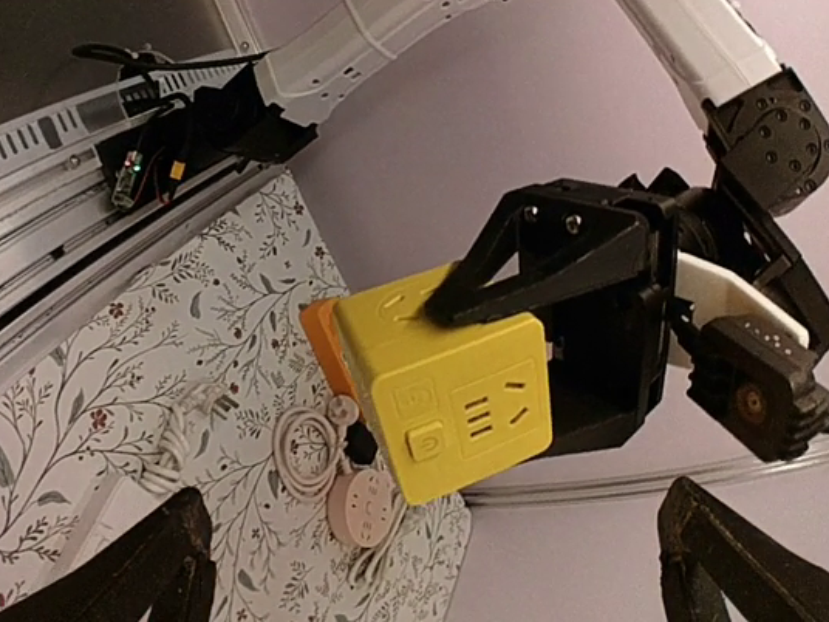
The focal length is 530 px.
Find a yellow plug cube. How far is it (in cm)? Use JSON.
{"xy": [453, 401], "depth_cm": 15.9}
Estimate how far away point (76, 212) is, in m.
0.368
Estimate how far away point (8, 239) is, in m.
0.307
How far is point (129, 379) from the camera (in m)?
0.383
